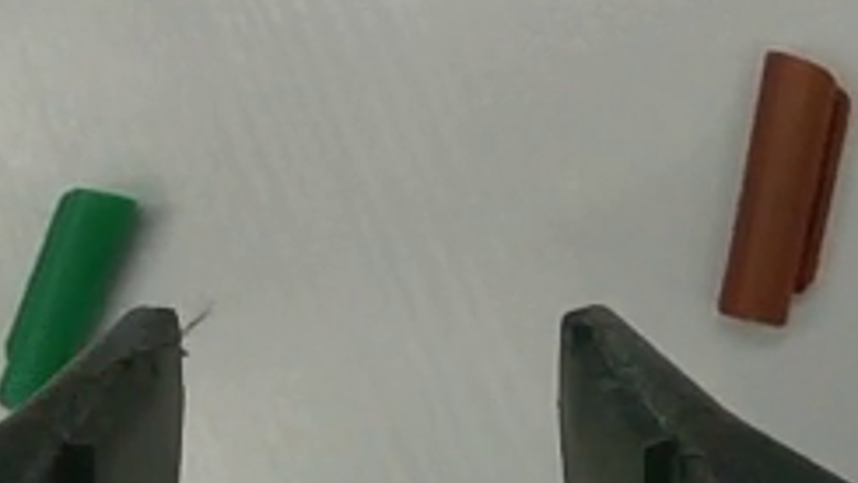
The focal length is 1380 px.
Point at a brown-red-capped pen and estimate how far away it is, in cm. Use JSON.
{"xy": [803, 106], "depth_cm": 21.1}
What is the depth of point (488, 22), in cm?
23.1
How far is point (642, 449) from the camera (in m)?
0.102
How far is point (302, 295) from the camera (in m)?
0.235
